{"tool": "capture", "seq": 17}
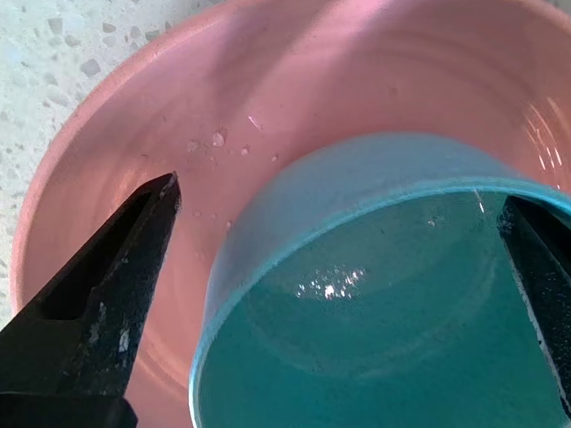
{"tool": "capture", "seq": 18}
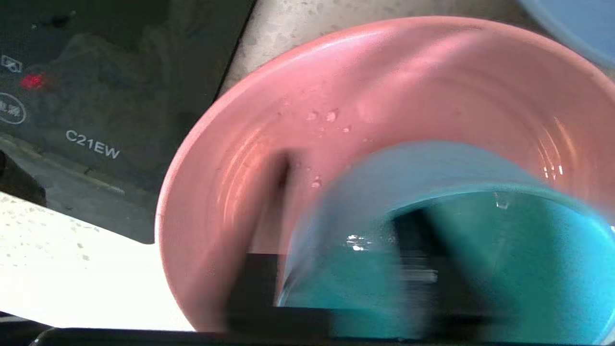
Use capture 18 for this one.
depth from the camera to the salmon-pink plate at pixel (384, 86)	5.4 inches
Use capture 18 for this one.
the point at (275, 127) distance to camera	5.8 inches
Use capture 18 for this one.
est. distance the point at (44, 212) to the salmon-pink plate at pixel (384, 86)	7.4 inches
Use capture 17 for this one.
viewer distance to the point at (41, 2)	4.9 inches
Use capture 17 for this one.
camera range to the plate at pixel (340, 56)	5.5 inches
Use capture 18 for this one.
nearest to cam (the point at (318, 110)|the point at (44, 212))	the point at (318, 110)
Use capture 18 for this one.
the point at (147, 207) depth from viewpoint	6.5 inches
